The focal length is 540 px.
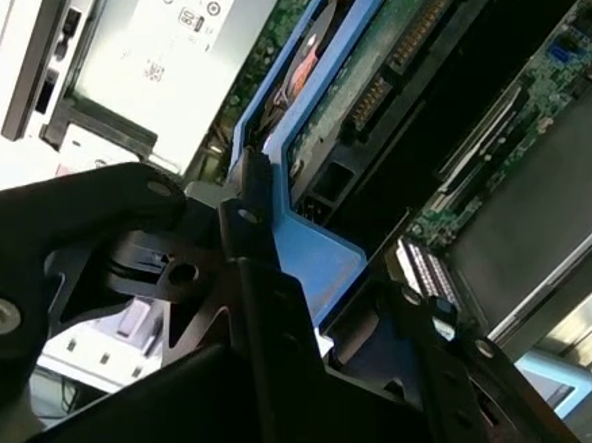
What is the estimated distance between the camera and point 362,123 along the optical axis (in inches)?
5.32

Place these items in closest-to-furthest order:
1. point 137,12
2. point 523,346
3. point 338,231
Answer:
point 338,231 < point 137,12 < point 523,346

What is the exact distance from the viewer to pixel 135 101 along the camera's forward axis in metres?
0.297

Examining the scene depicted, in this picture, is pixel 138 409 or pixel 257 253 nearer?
pixel 138 409

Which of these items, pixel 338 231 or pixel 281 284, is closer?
pixel 281 284

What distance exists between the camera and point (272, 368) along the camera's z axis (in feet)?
0.244

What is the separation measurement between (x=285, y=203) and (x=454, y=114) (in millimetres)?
46

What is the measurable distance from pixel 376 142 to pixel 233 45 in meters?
0.175

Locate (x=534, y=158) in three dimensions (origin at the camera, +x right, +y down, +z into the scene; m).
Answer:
(0.197, -0.052, 0.458)

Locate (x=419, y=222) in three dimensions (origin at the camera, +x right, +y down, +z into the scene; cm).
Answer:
(11.3, 0.1, 50.0)

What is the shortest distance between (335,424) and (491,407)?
5.1cm

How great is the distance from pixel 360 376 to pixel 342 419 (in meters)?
0.047

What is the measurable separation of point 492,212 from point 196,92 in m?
0.294

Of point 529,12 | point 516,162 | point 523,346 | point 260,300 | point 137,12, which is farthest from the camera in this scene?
point 516,162

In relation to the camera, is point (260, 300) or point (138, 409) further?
point (260, 300)

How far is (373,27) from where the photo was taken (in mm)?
144

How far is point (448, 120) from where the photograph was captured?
13.2cm

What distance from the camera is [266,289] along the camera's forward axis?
0.295 feet

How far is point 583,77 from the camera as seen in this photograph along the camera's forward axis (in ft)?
1.426

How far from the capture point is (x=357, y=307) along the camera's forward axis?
13.2 cm

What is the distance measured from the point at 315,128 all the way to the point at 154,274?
6.9 cm

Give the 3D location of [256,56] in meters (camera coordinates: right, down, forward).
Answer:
(-0.032, -0.130, 0.425)

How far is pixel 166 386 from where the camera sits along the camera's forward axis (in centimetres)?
7.1
